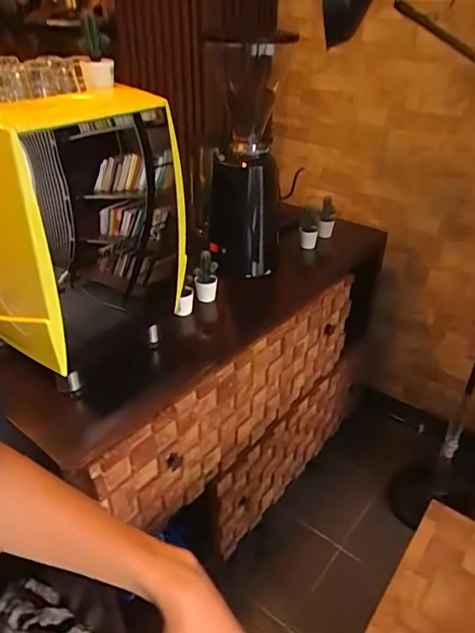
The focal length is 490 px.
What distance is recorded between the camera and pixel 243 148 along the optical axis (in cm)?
120.4

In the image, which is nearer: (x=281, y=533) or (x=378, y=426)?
(x=281, y=533)

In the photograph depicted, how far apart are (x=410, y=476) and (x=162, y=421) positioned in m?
1.06

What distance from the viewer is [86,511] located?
1.395 feet

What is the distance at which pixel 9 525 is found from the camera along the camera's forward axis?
16.19 inches

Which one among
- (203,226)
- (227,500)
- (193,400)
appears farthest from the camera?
(203,226)

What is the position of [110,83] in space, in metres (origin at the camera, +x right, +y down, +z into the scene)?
(-0.214, -0.391, 0.819)

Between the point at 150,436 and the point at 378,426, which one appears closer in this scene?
the point at 150,436

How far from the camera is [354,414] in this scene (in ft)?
6.75

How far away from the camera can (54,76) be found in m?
0.79

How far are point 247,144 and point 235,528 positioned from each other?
102.8 cm

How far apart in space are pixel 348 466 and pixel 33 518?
1542 mm

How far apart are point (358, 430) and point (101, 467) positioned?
1277 millimetres

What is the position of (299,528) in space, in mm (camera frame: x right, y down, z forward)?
(197, 669, 1542)

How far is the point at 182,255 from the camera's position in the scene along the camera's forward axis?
0.98 meters

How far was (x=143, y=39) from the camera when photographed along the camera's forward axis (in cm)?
168.0

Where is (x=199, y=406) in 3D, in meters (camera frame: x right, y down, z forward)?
(-0.081, 0.193, 1.048)

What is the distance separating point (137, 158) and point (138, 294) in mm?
500

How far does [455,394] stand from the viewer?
5.597ft

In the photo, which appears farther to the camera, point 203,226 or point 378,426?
point 378,426

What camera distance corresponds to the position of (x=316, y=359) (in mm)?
1438

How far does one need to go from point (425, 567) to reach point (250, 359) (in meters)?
0.56

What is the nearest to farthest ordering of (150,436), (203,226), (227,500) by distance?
1. (150,436)
2. (227,500)
3. (203,226)
